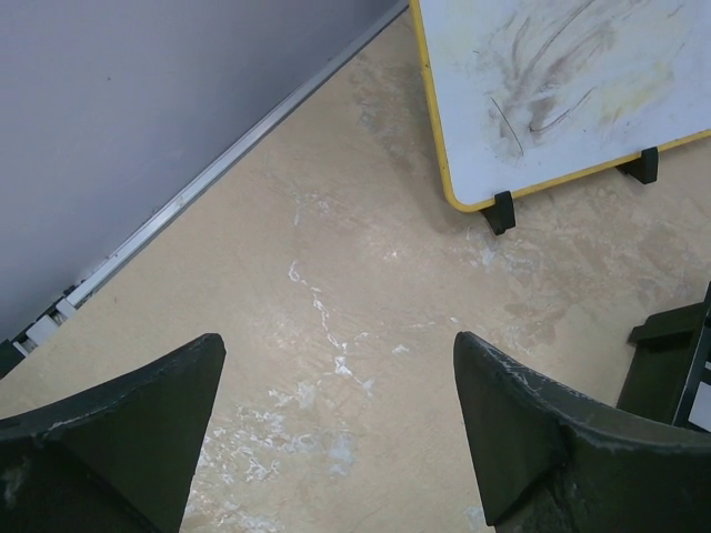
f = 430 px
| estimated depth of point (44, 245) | 12.9 inches |
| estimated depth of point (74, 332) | 13.3 inches |
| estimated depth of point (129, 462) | 3.4 inches |
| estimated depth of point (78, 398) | 3.4 inches |
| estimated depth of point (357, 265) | 14.4 inches |
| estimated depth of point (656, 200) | 15.8 inches |
